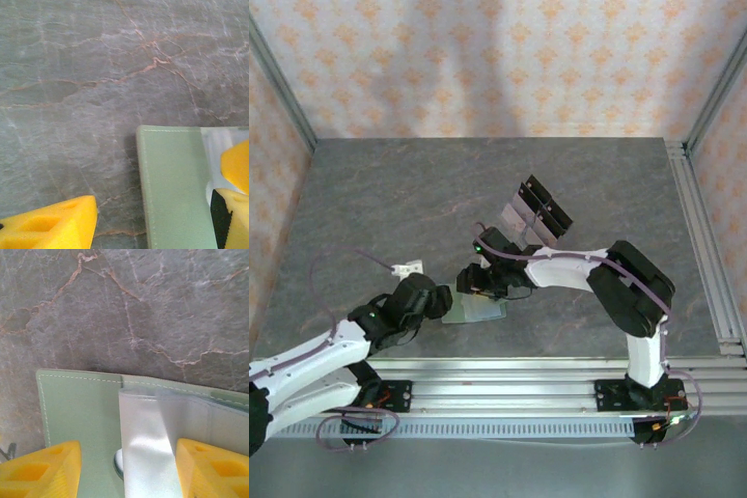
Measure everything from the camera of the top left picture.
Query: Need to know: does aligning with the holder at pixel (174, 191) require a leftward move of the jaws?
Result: no
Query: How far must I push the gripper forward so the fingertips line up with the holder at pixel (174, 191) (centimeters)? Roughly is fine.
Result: 5 cm
